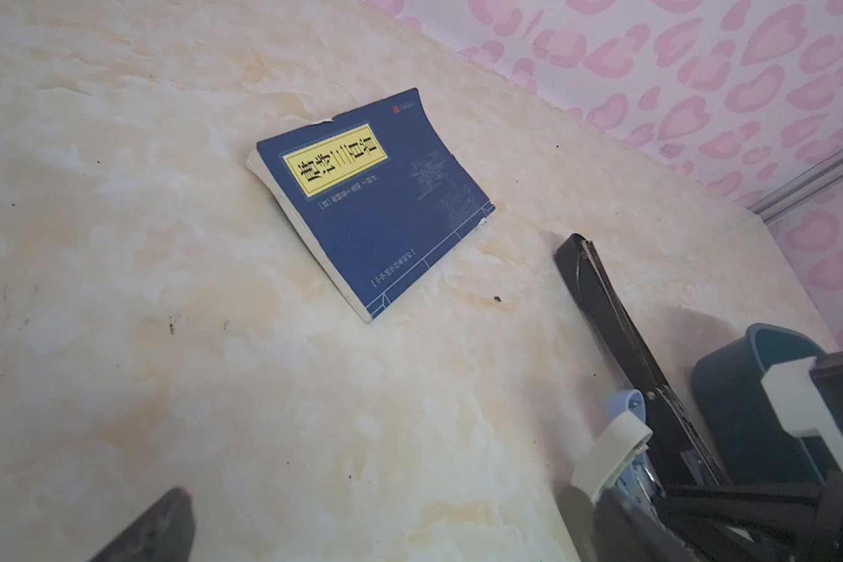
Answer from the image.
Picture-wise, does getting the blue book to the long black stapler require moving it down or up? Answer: Down.
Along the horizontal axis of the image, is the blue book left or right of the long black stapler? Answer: Left.
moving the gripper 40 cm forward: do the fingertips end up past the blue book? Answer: Yes.
